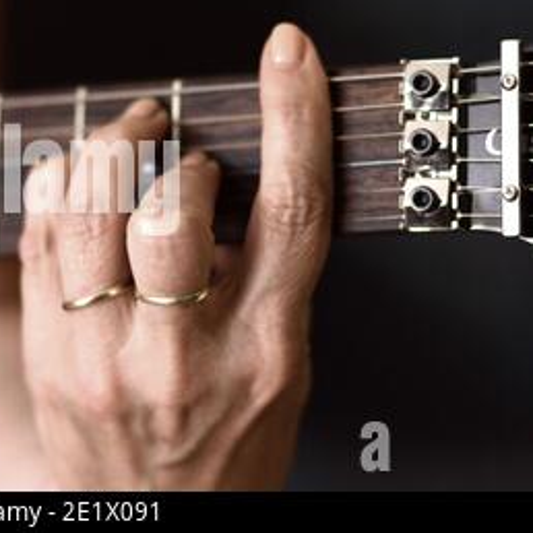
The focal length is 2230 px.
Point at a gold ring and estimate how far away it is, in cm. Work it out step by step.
Position in the image: (174, 298)
Opposite edges: (137, 300), (209, 294)
Size in the image = sqrt((209 - 137)^2 + (300 - 294)^2) = 72 px
True size: about 1.9 cm
Depth = focal length * true size / size in the image = 2230 * 1.9 / 72 = 58.8 cm
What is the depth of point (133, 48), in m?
0.81
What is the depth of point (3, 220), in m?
0.62
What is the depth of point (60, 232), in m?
0.58
